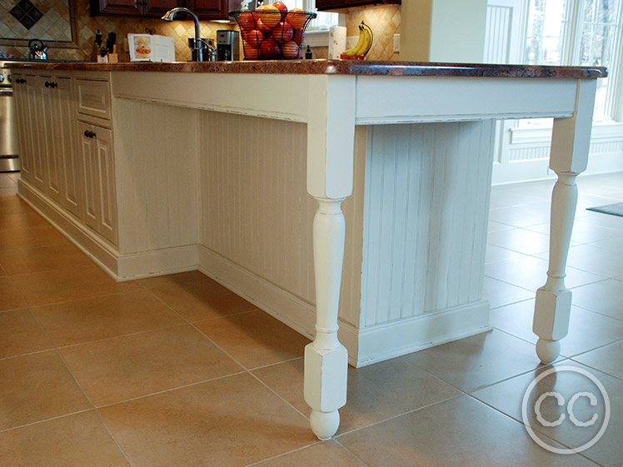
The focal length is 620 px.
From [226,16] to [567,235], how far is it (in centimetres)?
477

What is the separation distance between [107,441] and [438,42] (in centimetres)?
225

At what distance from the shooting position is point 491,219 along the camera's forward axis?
4480 millimetres

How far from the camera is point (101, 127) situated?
3.00m

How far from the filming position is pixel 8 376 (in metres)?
1.98

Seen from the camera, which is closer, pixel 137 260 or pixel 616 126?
pixel 137 260

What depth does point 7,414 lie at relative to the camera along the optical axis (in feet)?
5.75

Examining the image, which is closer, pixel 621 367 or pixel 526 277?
pixel 621 367

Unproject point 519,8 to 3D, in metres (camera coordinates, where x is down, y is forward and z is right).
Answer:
(-2.04, 5.64, 1.88)

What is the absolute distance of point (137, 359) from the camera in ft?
6.98

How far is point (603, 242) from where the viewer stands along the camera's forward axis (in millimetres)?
3867

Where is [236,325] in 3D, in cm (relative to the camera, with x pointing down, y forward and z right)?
(36, 243, -29)

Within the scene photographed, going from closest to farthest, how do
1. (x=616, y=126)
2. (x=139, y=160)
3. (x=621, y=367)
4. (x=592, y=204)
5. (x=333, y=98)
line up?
1. (x=333, y=98)
2. (x=621, y=367)
3. (x=139, y=160)
4. (x=592, y=204)
5. (x=616, y=126)

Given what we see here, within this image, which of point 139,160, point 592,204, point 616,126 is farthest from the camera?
point 616,126

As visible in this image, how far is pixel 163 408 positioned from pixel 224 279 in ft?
3.75

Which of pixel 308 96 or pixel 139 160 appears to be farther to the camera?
pixel 139 160

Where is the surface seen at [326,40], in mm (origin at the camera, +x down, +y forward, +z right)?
(-1305, 4199, 104)

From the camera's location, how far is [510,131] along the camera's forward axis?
5.96m

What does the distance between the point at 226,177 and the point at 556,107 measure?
145 centimetres

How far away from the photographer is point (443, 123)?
6.98 ft

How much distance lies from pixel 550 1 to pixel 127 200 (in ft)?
16.4

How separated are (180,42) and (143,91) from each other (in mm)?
4039

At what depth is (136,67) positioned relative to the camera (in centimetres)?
244
